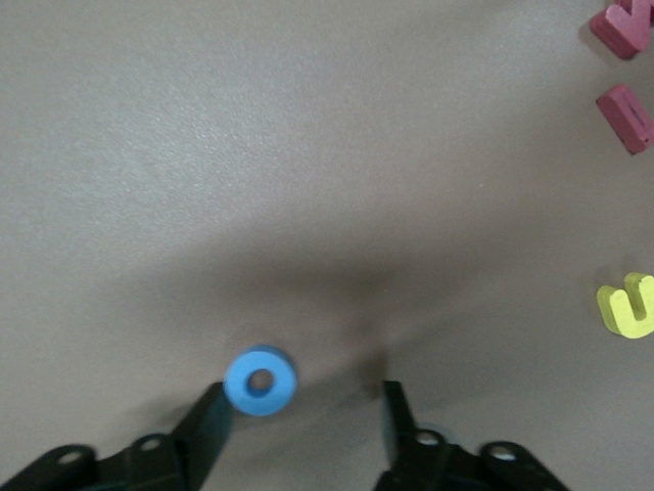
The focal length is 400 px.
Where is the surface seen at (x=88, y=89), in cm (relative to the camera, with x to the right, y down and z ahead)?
(-8.3, -5.5, 13.5)

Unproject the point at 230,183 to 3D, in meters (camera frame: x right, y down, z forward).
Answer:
(-0.036, -0.024, 0.144)

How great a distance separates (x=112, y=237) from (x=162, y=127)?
1.69 inches

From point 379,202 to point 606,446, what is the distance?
0.150 meters

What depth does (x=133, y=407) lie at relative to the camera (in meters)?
0.146

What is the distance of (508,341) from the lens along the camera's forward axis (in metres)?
0.164

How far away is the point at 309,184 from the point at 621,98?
12.6 centimetres

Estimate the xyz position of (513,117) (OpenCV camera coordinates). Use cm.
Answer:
(7.3, -5.3, 15.6)

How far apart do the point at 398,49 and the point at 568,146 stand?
80mm

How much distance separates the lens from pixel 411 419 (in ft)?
0.416

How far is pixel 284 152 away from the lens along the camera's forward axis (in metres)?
0.145

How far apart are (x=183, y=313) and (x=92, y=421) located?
0.171 feet

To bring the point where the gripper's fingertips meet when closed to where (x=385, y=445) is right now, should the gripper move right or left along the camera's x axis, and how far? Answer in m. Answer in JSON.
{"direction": "right", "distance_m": 0.031}

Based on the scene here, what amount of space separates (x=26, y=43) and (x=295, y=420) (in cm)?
16.3

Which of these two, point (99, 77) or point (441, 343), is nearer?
point (99, 77)

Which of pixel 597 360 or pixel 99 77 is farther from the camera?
pixel 597 360

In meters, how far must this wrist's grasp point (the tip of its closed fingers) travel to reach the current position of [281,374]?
0.024

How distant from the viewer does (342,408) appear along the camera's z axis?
15.7 cm

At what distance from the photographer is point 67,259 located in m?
0.139

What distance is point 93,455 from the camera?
105 mm

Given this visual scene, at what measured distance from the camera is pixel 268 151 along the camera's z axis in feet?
0.474

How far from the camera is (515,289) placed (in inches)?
6.39

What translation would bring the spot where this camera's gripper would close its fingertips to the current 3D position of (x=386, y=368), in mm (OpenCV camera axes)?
(33, -15, -7)

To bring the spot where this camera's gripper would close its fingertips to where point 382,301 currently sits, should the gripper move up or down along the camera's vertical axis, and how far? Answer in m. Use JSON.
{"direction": "up", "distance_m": 0.042}
